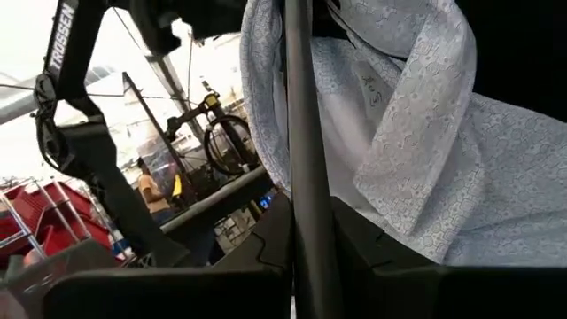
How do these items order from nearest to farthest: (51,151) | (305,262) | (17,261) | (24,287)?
1. (305,262)
2. (51,151)
3. (24,287)
4. (17,261)

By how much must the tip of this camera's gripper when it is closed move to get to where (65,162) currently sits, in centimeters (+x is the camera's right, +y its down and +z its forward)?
(-32.4, -1.4, 30.5)

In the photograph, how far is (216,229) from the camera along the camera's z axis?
2.747ft

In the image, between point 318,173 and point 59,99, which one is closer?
point 318,173

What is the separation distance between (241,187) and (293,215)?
2.456 feet

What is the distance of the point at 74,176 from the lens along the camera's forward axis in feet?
1.390

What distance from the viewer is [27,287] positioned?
1.051 metres

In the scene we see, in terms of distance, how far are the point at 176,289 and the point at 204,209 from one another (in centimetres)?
80.3

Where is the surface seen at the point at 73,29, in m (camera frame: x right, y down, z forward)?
(-0.271, -0.170, 0.373)

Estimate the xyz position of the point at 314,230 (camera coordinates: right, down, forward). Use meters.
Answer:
(0.010, 0.020, 0.081)

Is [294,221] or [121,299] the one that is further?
[294,221]

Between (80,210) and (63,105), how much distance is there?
7.488ft

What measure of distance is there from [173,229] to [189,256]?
1.109 ft

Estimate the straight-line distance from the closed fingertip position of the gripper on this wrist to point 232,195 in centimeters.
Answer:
72.9

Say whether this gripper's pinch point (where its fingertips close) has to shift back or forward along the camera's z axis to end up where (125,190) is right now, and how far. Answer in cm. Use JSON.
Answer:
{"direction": "forward", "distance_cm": 34.3}

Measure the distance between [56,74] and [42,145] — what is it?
10.4 cm

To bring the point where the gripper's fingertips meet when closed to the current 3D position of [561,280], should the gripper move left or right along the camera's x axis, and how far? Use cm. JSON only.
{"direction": "right", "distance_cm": 2.4}

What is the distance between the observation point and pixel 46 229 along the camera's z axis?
1.848 meters

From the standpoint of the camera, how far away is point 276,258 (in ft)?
0.201

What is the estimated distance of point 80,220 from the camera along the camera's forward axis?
86.69 inches

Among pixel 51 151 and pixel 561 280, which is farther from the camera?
pixel 51 151

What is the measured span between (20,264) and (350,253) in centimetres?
219.1

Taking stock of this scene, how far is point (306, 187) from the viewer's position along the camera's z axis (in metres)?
0.090

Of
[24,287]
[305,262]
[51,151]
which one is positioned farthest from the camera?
[24,287]

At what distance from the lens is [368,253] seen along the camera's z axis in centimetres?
6.5

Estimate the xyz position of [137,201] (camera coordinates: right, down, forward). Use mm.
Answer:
(-229, 67, 458)

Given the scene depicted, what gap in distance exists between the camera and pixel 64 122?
41.5 centimetres
